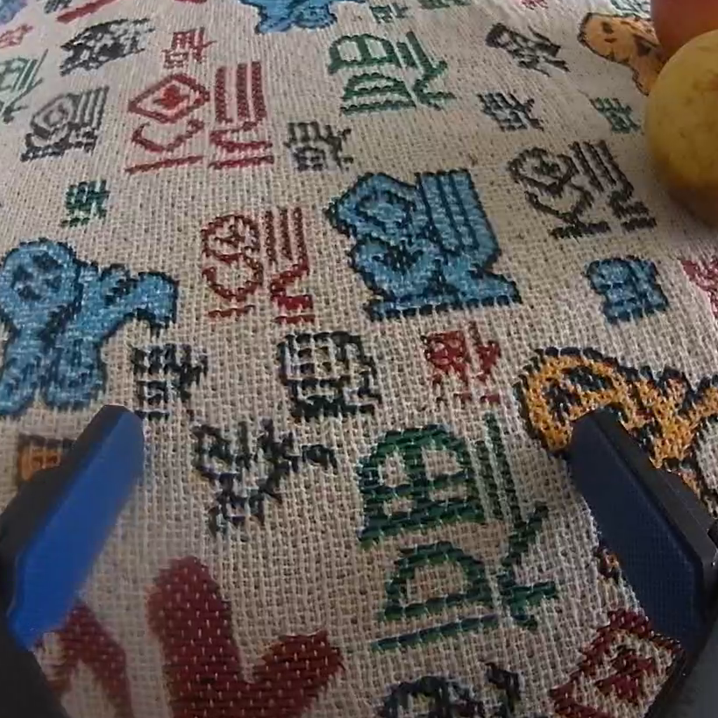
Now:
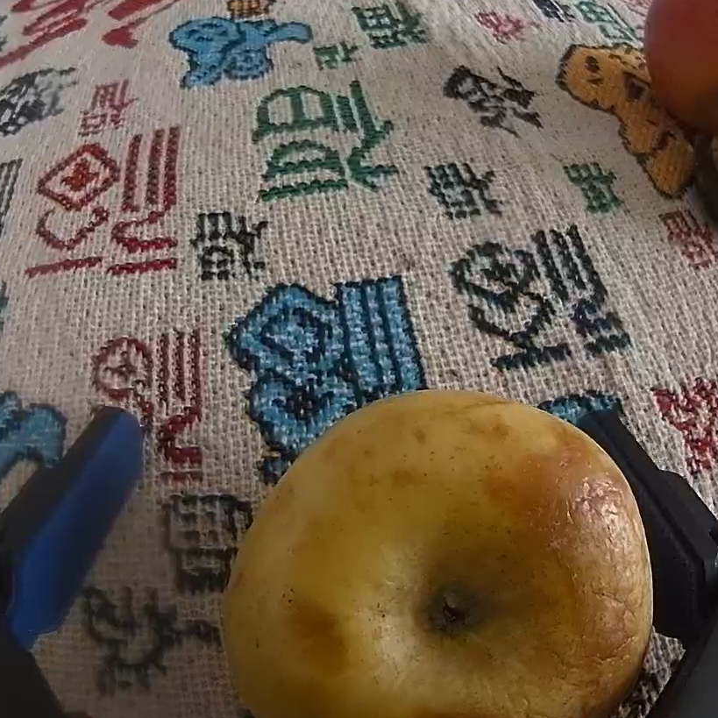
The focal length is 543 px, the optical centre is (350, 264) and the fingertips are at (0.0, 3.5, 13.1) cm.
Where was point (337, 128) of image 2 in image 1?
[400, 65]
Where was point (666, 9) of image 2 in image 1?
out of view
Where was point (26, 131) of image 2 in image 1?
[109, 65]
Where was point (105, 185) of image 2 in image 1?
[197, 104]
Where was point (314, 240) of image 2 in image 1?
[392, 143]
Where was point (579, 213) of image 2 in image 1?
[605, 132]
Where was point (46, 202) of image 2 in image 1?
[140, 118]
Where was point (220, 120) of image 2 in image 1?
[296, 57]
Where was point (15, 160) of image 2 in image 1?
[102, 88]
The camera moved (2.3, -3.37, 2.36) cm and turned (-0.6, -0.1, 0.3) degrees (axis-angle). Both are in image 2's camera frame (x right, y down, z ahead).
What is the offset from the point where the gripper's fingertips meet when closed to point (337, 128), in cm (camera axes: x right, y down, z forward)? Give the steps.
Match in image 1: (400, 65)
Lens distortion: too large to triangulate
Depth by eye ≈ 17.1 cm
Right of the camera = (x - centre x) × depth / focal length = (337 - 350) × 17.1 / 543 = -0.4 cm
Down from the camera = (y - centre y) × depth / focal length = (128 - 264) × 17.1 / 543 = -4.3 cm
Offset = (right, down, depth) - fingertips = (-0.4, -4.3, 17.1) - (0.0, 3.5, 13.1) = (-0.4, -7.8, 4.0) cm
Between the fingers? no
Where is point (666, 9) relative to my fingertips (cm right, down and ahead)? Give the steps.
Match in image 1: out of view, so can't triangulate
Depth by eye ≈ 14.9 cm
Right of the camera ≈ 10.9 cm
Down from the camera ≈ -8.8 cm
Offset = (right, down, depth) - fingertips = (10.9, -8.8, 14.9) - (0.0, 3.5, 13.1) = (10.9, -12.3, 1.8) cm
Between the fingers? no
